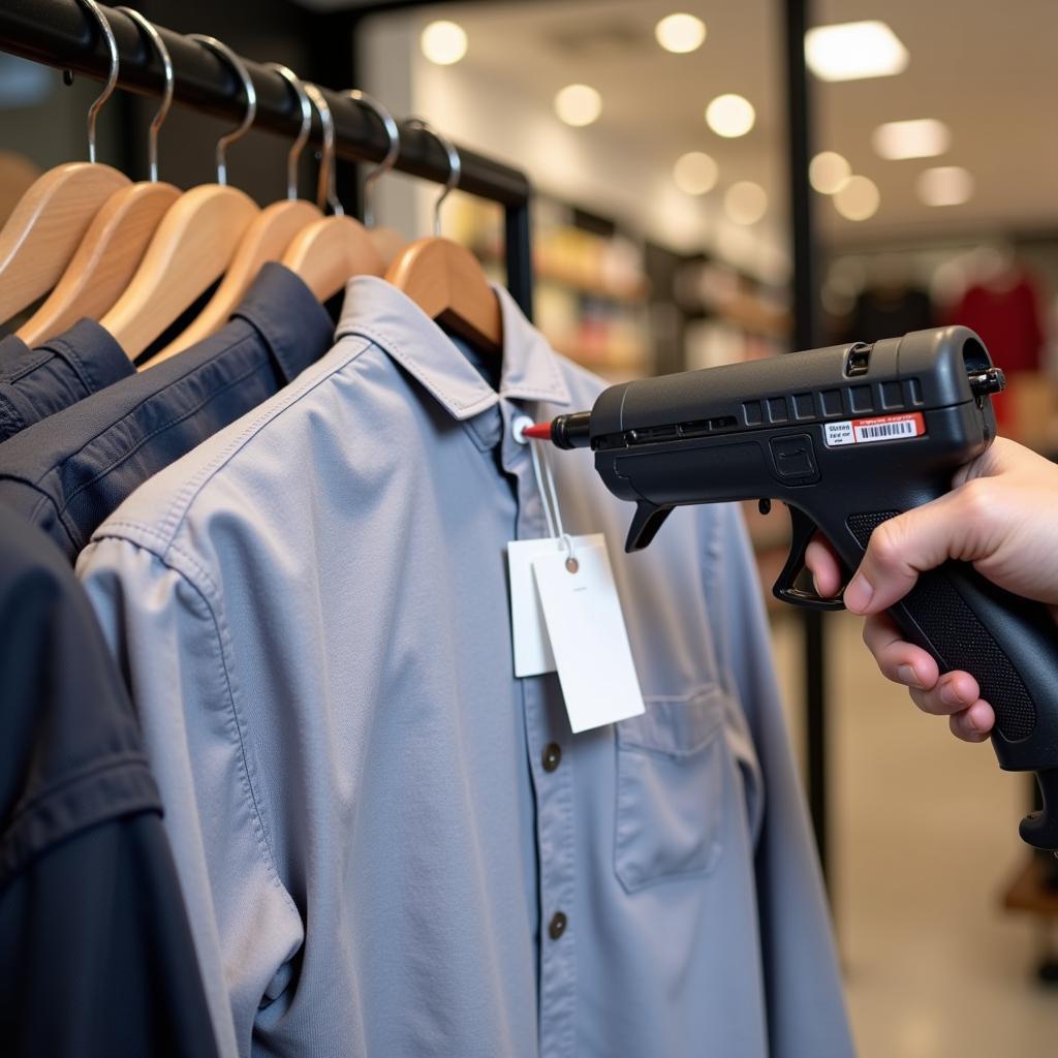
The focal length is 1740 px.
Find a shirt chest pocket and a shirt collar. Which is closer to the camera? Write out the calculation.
Shirt chest pocket: pixel (671, 789), depth ≈ 109.3 cm
Shirt collar: pixel (443, 353), depth ≈ 98.0 cm
Comparison: 98.0 < 109.3
Closer to the camera: shirt collar
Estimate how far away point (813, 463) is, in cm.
91.2
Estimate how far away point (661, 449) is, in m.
0.95
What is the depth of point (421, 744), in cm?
92.4
